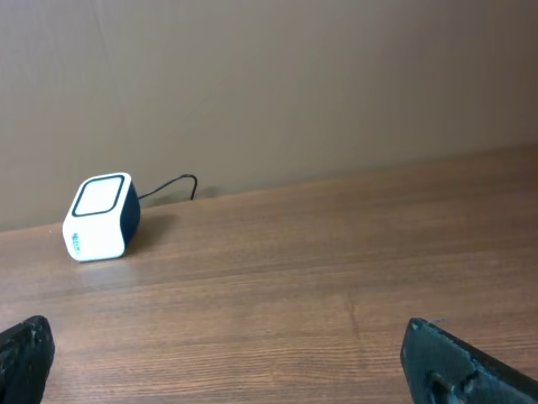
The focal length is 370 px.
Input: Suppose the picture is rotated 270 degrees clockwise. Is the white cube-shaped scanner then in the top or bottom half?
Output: Bottom.
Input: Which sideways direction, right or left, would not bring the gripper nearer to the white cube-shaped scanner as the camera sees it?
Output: Right.
